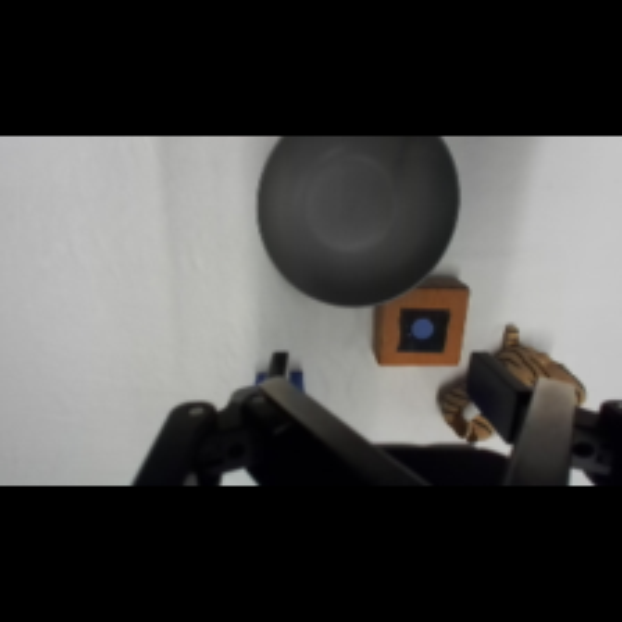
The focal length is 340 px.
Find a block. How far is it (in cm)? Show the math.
Position in the image: (423, 326)
Edge pixels: (376, 322), (465, 322)
Size in the image = 465 − 376 = 89 px
Physical size ≈ 9.3 cm
Distance from the camera = focal length × physical size ÷ size in the image = 340 × 9.3 ÷ 89 = 35.5 cm
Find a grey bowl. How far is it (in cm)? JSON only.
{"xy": [348, 220], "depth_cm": 35.8}
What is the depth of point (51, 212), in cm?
36.5
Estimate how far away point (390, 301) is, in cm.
32.3
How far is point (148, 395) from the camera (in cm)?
43.3
